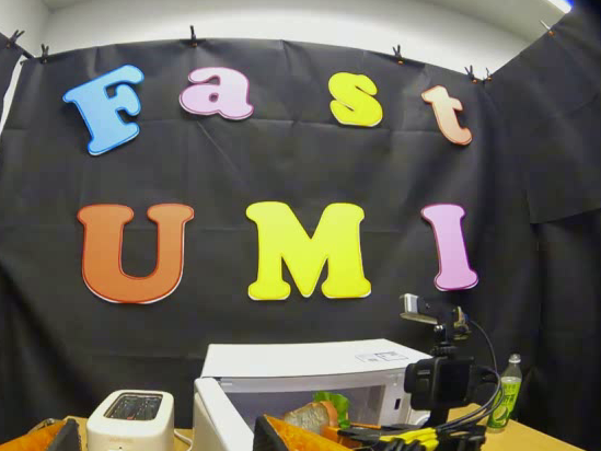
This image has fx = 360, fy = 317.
Question: Looking at this photo, what's the depth of the surface at (138,93)?
a) 951 mm
b) 465 mm
Answer: a) 951 mm

Question: Which is farther out, the surface at (90,164) or the surface at (434,256)?
a) the surface at (434,256)
b) the surface at (90,164)
Answer: a) the surface at (434,256)

Question: With the surface at (38,406) as zero, what's the depth of the surface at (231,47)?
a) 839 mm
b) 451 mm
Answer: b) 451 mm

Question: How long would a straight line from the surface at (0,60) to the surface at (138,93) be?
a) 787 mm
b) 533 mm
Answer: b) 533 mm

